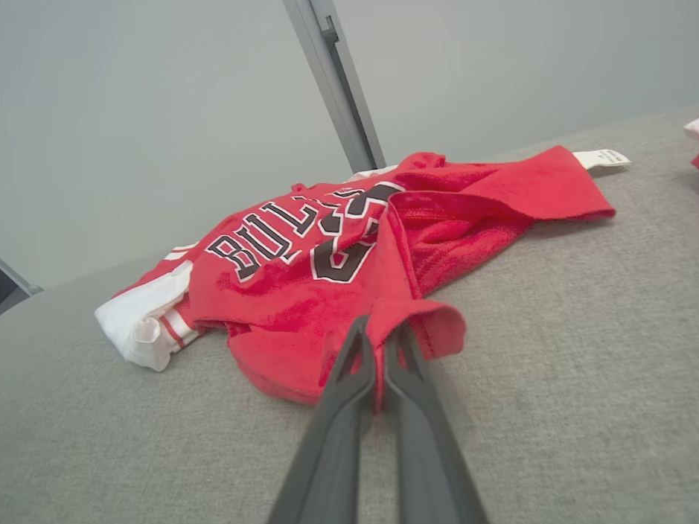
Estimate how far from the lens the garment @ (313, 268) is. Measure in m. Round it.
About 0.26 m
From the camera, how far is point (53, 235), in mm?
About 893 mm
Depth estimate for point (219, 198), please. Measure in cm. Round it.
About 78 cm
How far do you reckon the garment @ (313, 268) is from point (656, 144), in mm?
About 269 mm
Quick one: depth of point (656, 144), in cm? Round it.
About 26 cm
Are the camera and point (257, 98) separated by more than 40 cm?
Yes
